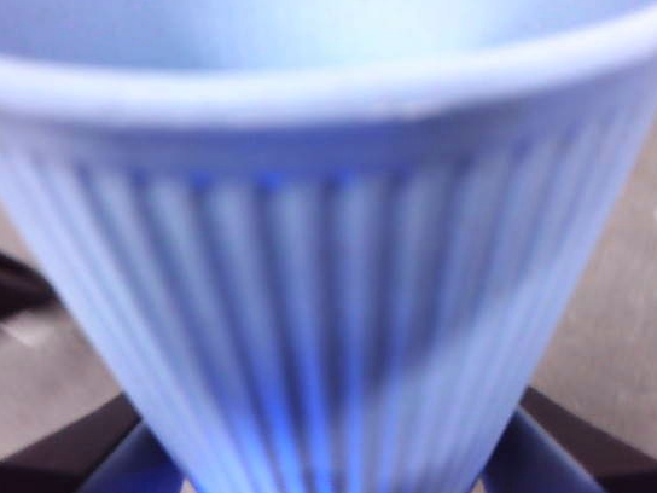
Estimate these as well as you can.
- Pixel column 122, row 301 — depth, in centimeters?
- 6.0cm
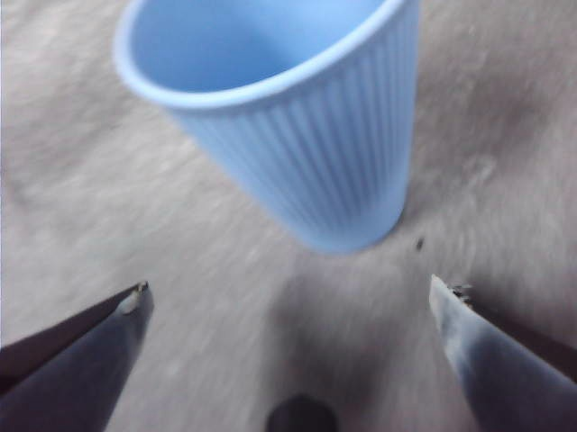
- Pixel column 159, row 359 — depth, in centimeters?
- 17.9cm
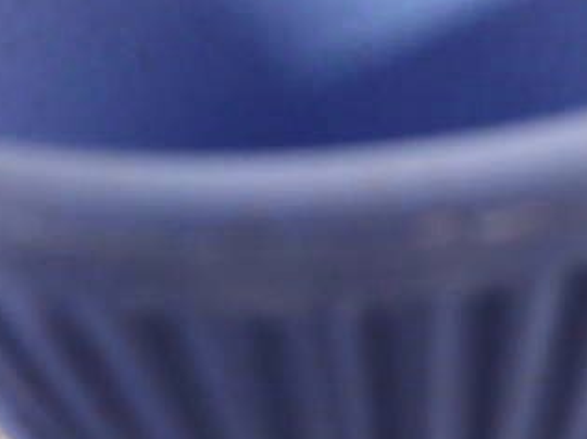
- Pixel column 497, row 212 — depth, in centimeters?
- 6.4cm
